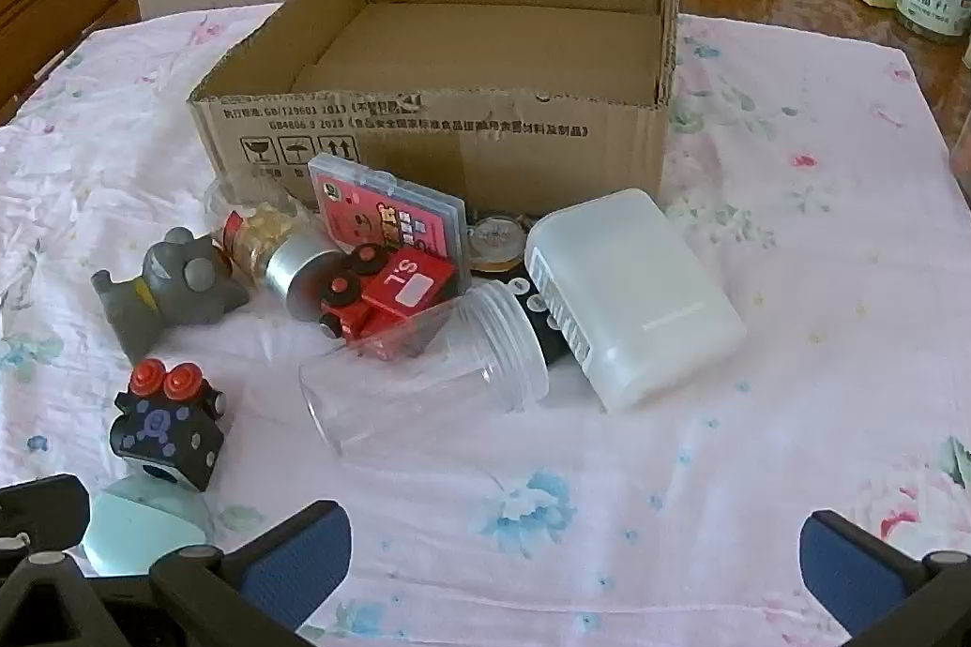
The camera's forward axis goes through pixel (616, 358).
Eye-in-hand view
where is the grey toy relative to the camera? answer as x, y, z in m, using x right, y down, z forward.
-0.190, -0.032, 0.296

